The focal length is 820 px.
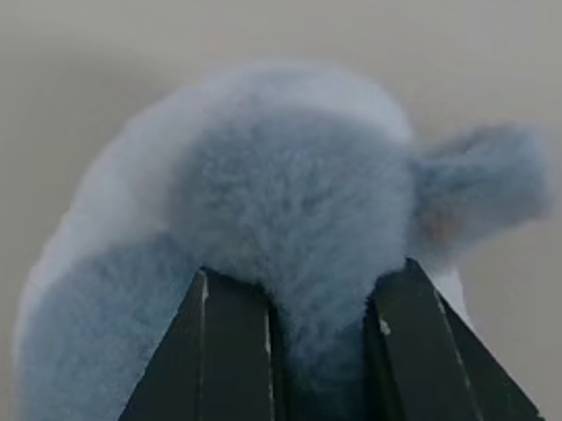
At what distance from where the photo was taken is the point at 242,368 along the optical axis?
0.068m

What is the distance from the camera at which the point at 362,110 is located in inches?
3.40

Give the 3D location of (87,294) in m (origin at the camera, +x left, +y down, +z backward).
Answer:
(0.022, 0.010, -0.091)

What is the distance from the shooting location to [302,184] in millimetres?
79

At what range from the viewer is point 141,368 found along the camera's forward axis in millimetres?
84

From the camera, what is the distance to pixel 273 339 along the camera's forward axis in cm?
7.3

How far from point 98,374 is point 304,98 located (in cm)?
3.7

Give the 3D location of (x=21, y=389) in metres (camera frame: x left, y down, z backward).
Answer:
(0.031, 0.021, -0.095)

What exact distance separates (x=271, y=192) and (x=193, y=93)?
0.020 metres

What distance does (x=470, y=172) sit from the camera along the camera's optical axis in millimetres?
94

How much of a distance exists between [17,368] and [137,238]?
0.082 ft

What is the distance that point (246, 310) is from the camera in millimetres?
74

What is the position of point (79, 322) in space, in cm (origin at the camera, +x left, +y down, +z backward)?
(2.3, 1.3, -9.0)

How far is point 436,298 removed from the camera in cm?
7.9

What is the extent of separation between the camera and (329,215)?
7.8 centimetres
